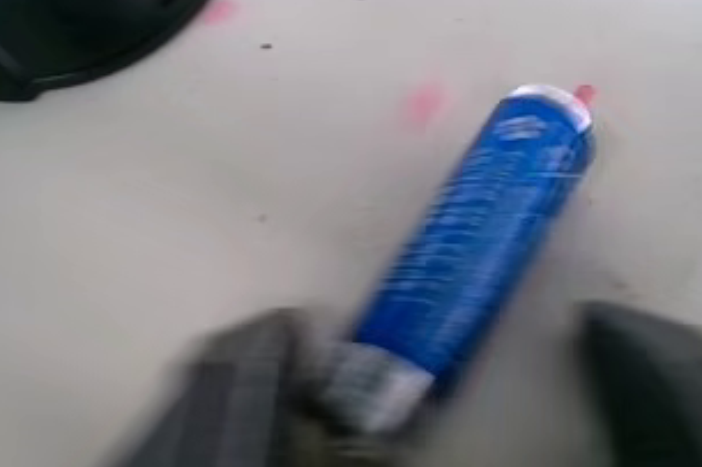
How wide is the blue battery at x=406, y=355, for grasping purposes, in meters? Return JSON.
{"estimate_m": 0.012}
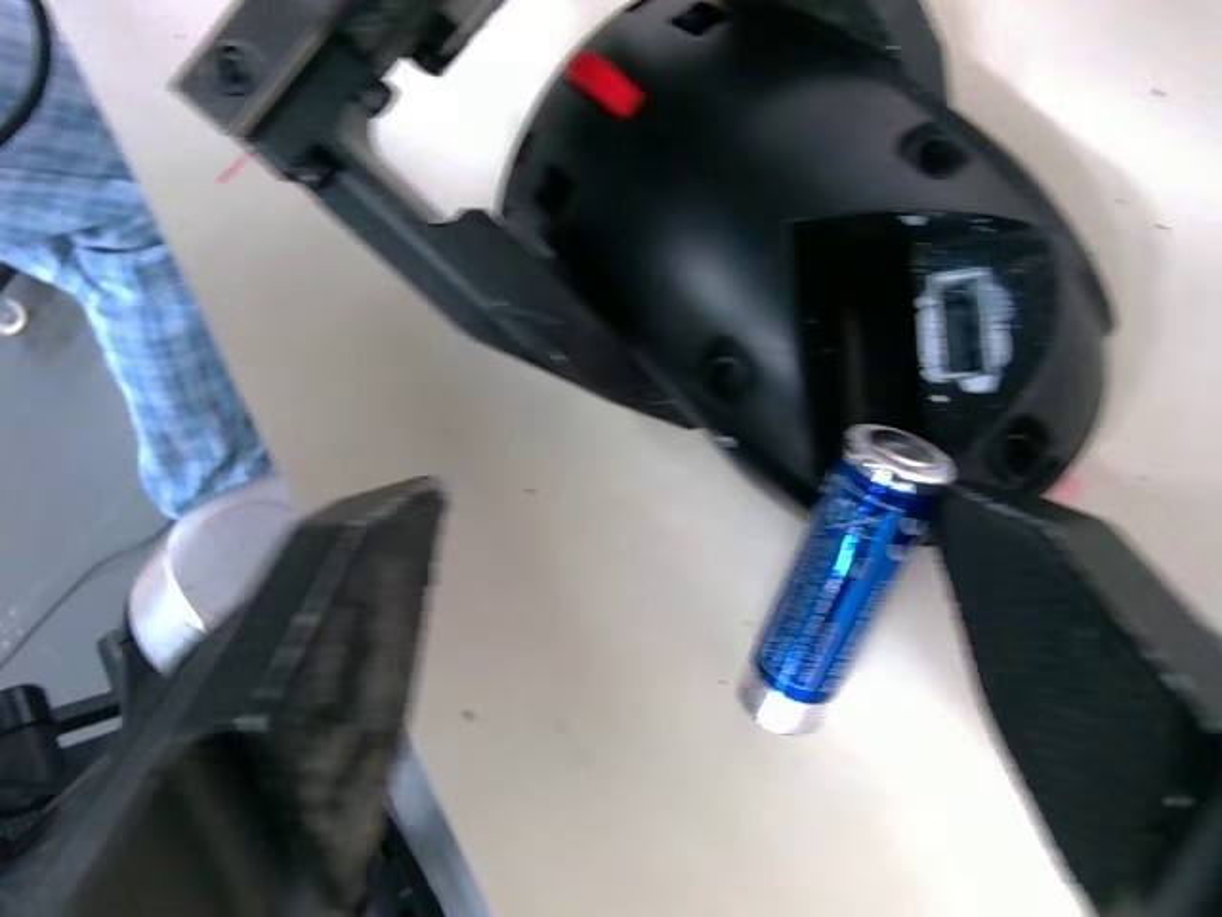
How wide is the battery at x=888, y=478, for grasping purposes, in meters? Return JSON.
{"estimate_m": 0.012}
